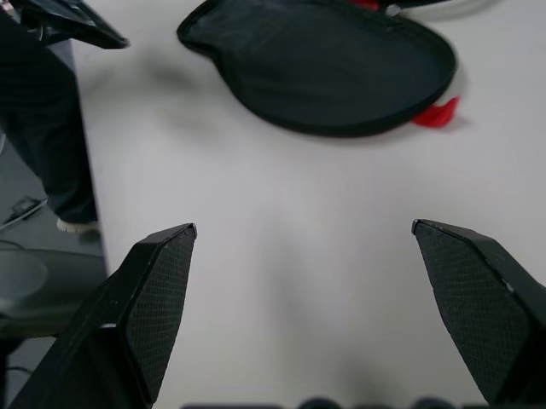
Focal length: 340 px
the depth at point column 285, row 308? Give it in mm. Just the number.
166

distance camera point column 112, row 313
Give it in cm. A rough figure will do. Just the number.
6

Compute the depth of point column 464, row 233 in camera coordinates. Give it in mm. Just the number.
84

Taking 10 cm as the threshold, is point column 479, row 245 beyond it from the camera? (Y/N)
N

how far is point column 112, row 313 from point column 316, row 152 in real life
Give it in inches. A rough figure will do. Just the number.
8

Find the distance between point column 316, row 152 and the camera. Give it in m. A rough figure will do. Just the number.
0.23

